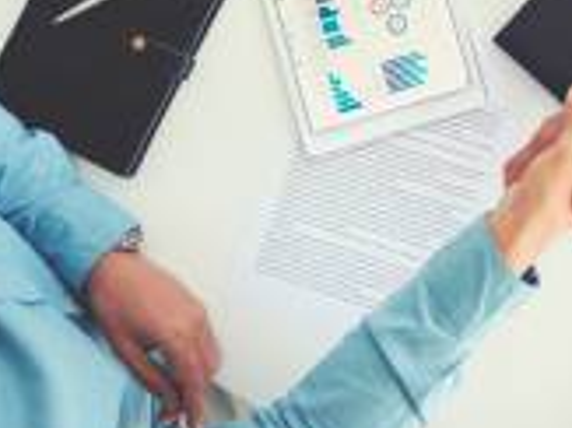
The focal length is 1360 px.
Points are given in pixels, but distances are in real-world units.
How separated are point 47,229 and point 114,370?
0.43ft

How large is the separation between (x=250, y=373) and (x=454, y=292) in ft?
0.82

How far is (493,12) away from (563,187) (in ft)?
0.71

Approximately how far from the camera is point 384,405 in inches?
41.0

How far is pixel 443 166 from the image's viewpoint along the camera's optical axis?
116cm

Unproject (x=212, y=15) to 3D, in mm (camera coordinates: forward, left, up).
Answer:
(1216, 63, 175)

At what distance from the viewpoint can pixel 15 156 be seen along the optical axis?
1215 mm

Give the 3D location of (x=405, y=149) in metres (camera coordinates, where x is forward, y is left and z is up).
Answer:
(1.17, -0.10, 0.06)

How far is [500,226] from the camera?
3.30 feet

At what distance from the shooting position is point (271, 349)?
119cm

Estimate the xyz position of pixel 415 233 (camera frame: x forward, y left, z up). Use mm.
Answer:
(1166, -111, -17)

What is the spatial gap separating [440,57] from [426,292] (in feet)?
0.76

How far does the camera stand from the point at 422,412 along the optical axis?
3.47ft

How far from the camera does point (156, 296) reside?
1179 millimetres

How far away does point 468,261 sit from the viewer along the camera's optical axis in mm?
1006

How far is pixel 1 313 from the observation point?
116 centimetres
